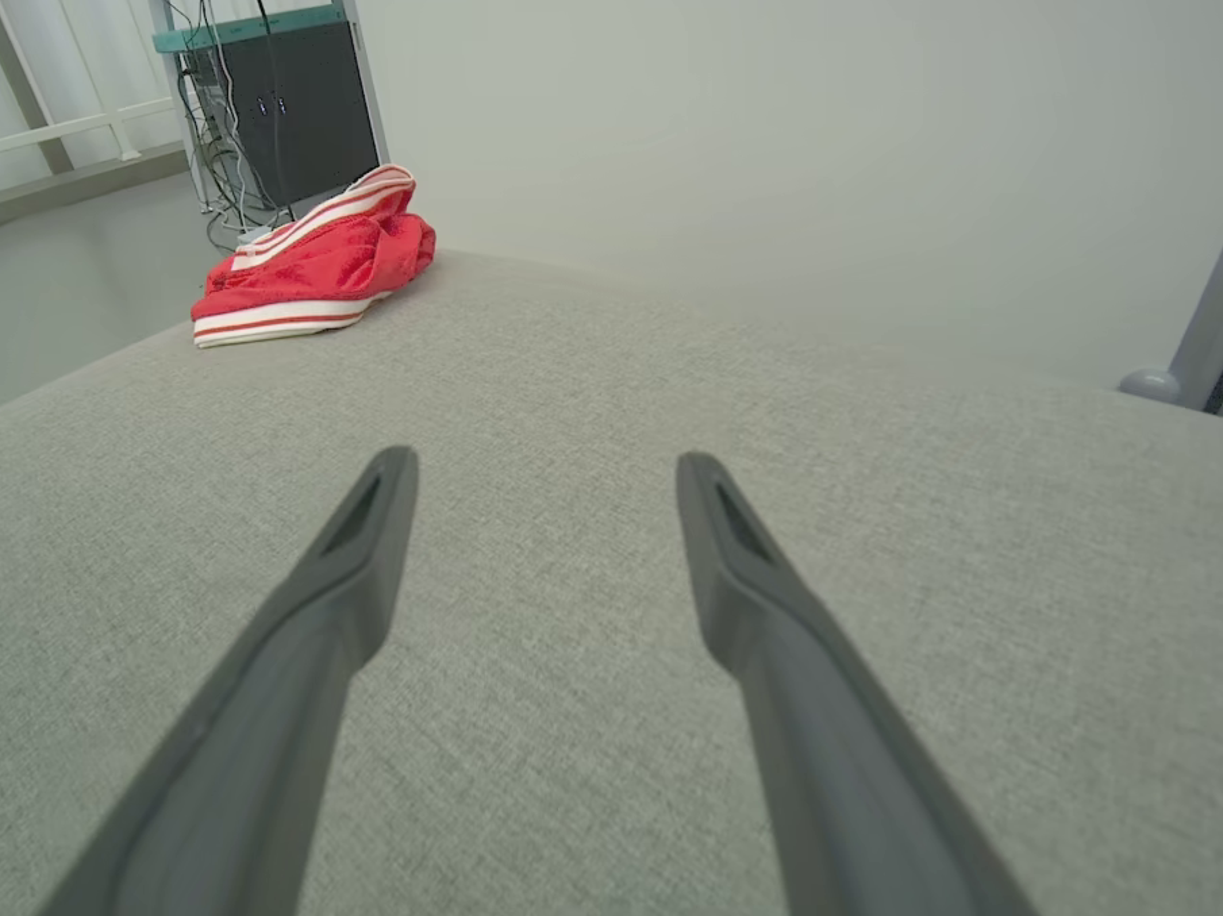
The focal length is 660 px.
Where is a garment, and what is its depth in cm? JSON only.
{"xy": [303, 280], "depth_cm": 41.0}
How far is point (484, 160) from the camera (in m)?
0.894
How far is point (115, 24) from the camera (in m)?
2.447
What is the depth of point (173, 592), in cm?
24.2
